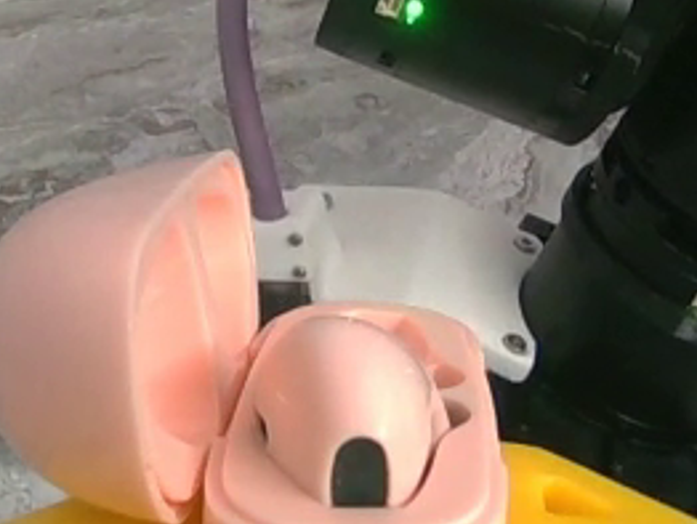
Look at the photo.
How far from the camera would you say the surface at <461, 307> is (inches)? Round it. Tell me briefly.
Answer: The surface at <461, 307> sits 9in from the camera.
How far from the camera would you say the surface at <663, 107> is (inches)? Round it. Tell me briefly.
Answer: The surface at <663, 107> sits 8in from the camera.
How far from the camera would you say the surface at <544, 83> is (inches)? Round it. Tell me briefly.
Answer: The surface at <544, 83> sits 7in from the camera.
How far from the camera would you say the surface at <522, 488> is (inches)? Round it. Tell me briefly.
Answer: The surface at <522, 488> sits 3in from the camera.
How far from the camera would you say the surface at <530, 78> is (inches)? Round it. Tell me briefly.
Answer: The surface at <530, 78> sits 7in from the camera.
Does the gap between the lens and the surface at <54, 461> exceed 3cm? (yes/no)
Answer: Yes.
